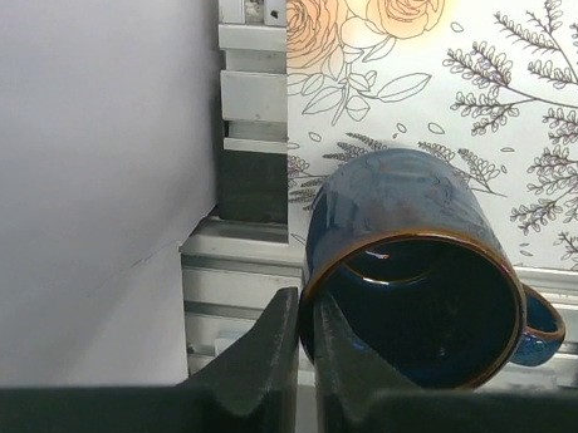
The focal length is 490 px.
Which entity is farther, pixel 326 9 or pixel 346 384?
pixel 326 9

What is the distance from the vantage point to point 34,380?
0.448ft

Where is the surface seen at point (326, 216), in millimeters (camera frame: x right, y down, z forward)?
(12, 0, 156)

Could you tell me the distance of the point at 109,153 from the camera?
0.164m

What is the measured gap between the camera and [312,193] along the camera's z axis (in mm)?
213

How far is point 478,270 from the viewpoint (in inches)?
6.08

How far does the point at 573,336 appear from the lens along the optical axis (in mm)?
224

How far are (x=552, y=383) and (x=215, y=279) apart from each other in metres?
0.177

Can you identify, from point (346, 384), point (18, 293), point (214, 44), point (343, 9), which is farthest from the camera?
point (214, 44)

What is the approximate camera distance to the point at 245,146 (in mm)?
227

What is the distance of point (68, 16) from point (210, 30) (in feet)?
0.273

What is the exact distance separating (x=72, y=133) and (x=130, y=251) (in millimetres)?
56

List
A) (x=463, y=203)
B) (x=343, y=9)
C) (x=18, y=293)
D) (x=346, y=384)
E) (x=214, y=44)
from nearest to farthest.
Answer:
(x=346, y=384)
(x=18, y=293)
(x=463, y=203)
(x=343, y=9)
(x=214, y=44)

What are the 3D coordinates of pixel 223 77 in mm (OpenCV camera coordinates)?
(-28, -59, 214)

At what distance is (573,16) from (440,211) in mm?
89

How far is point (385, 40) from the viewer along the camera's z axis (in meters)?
0.181

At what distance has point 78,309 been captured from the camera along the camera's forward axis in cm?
15.4

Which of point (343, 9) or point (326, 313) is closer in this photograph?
point (326, 313)

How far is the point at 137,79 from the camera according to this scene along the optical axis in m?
0.173

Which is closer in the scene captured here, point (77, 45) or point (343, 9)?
point (77, 45)

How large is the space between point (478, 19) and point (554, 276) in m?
0.115

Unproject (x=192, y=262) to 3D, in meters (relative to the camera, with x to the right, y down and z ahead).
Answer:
(-0.047, 0.023, 0.246)

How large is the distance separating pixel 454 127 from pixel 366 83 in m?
0.038
